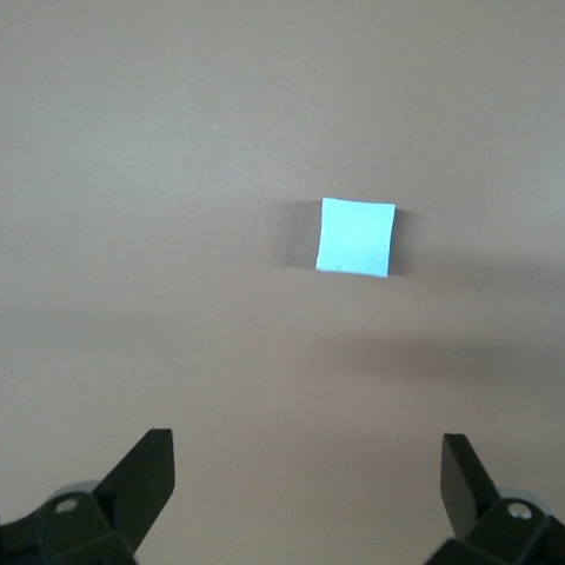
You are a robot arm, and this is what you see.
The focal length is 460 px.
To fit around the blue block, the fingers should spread 5.7 cm.
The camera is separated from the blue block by 37.1 cm.
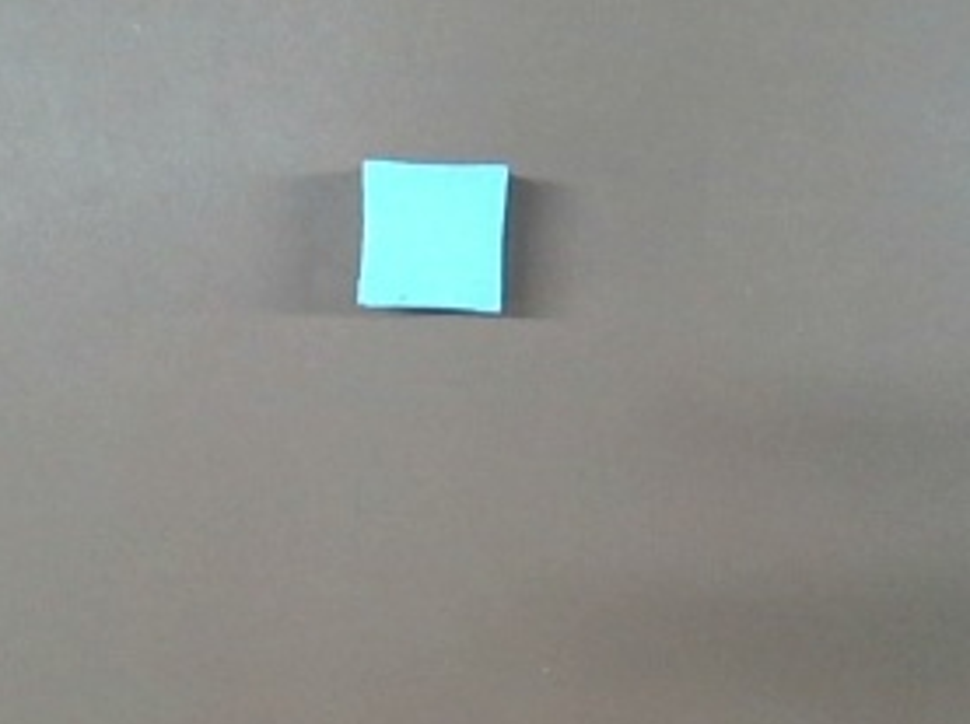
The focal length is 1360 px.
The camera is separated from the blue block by 55.0 cm.
